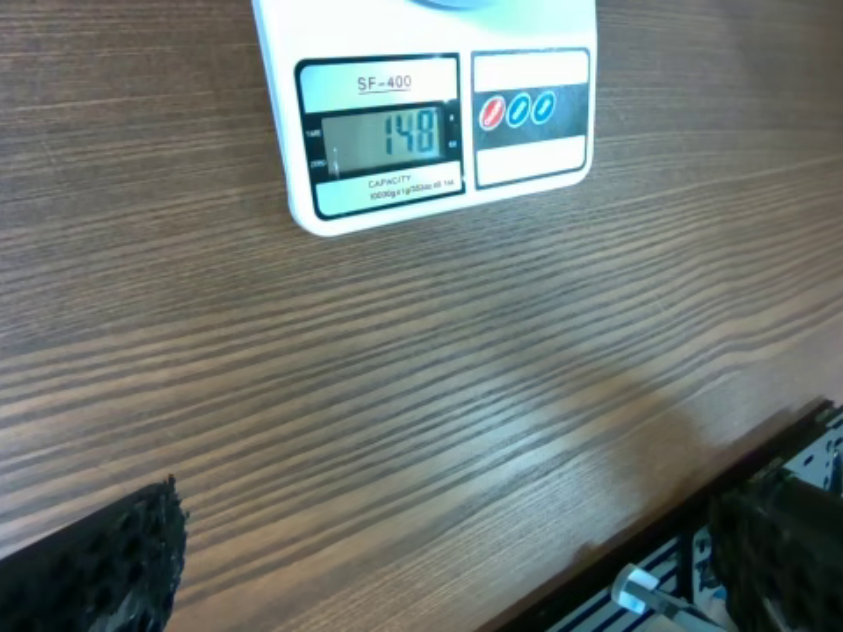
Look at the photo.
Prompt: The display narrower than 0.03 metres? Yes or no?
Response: Yes.

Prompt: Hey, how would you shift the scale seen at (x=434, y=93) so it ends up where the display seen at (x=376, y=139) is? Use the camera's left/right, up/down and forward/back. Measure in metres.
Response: 0.021 metres to the left, 0.020 metres down, 0.008 metres back.

